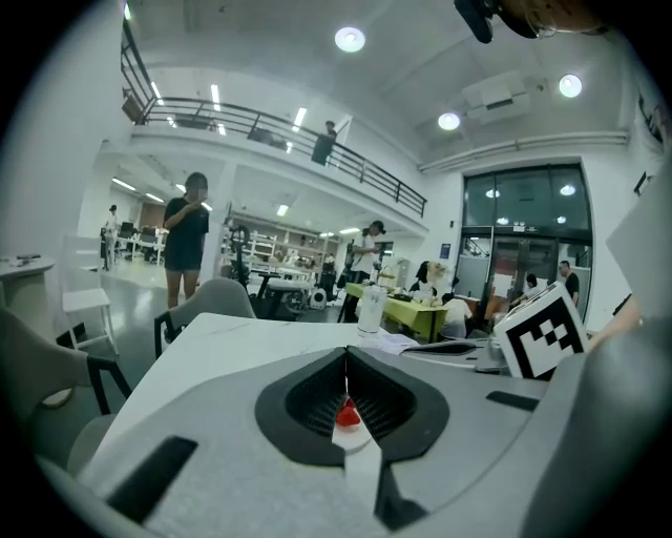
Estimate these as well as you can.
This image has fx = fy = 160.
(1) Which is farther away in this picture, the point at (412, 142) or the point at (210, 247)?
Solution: The point at (412, 142).
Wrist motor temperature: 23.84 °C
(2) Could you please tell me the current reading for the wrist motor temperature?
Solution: The wrist motor temperature is 23.84 °C.
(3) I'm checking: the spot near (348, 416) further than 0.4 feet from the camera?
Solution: Yes.
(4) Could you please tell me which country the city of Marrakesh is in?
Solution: Morocco.
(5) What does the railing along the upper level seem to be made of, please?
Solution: It seems to be made of dark metal.
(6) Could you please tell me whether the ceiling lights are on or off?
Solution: The ceiling lights are on.
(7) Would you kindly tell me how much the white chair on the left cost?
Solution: Sorry, the photo can't show its price.
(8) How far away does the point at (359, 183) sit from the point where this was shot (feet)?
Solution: 10.6 feet.
